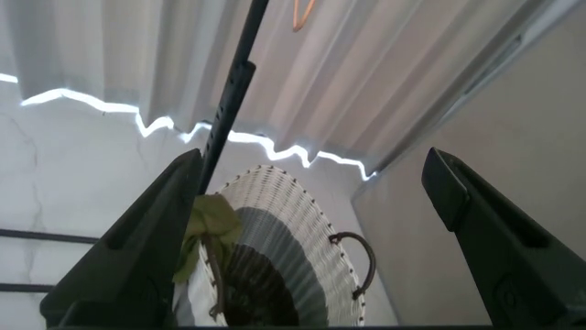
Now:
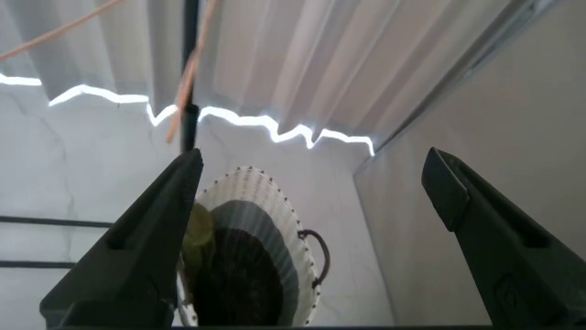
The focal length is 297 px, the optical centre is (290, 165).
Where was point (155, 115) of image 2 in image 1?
[146, 126]
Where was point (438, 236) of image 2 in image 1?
[452, 253]
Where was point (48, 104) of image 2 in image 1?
[21, 104]
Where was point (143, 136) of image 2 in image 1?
[130, 147]
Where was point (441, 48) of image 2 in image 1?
[438, 72]
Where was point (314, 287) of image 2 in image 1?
[356, 297]
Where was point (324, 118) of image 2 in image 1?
[323, 137]
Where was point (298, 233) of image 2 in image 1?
[330, 238]
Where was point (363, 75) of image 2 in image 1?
[365, 95]
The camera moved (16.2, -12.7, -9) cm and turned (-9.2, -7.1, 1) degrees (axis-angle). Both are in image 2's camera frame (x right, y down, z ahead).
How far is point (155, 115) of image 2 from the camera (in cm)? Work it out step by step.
Match in image 1: (146, 126)
Lens distortion: small
Without the rotation = (146, 126) rotated by (9.2, 7.1, -1) degrees = (184, 81)
Parallax in y = 81 - 115 = -34 px
Pixels from centre = 81 - 165 = -84 px
Depth = (focal length * move down - pixels from centre * move ahead) / parallax = (297 * (-12.7) - (-84) * (-9)) / (-34) = (-3771.9 - 756) / (-34) = -4527.9 / (-34) = 133.2 cm
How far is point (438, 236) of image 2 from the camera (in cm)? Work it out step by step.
Match in image 1: (452, 253)
Lens distortion: small
Without the rotation = (452, 253) rotated by (9.2, 7.1, -1) degrees = (498, 205)
Parallax in x = 498 - 438 = 60 px
Pixels from centre = 498 - 290 = 208 px
Depth = (focal length * move right - pixels from centre * move ahead) / parallax = (297 * 16.2 - 208 * (-9)) / 60 = (4811.4 - (-1872)) / 60 = 6683.4 / 60 = 111.4 cm
